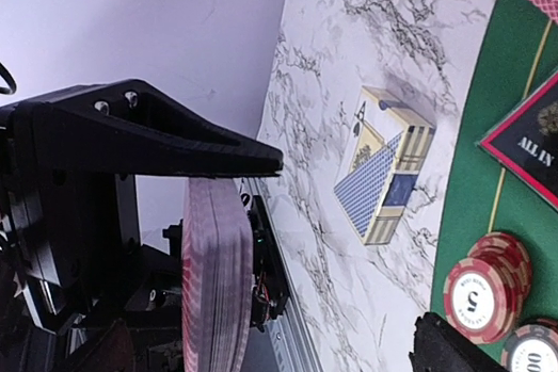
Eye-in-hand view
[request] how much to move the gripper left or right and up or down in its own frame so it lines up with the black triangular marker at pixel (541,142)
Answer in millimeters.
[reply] Right: 107mm, then up: 40mm
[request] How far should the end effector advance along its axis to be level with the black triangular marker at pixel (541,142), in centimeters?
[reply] Roughly 4.7cm
